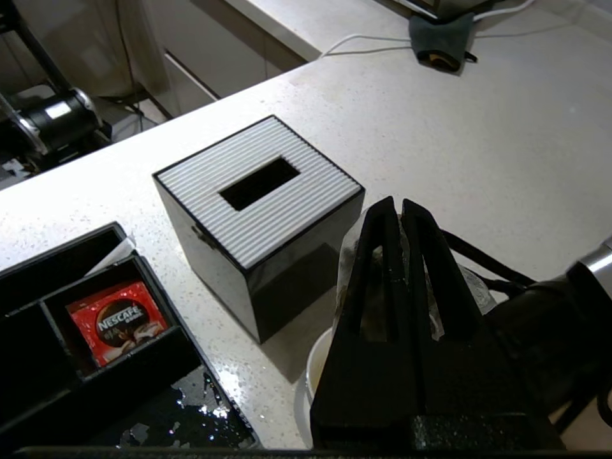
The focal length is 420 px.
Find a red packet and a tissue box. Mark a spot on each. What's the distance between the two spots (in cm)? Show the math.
Red packet: pixel (116, 316), depth ≈ 37.9 cm
Tissue box: pixel (261, 199), depth ≈ 35.3 cm
Offset in the image plane ≈ 17.5 cm
Depth offset = 37.9 - 35.3 = 2.6 cm
Total distance = √(offset in the image plane² + depth offset²) = √(17.5² + 2.6²) = 17.7 cm
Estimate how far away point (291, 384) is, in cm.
41.3
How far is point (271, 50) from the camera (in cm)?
100.2
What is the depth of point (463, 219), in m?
0.564
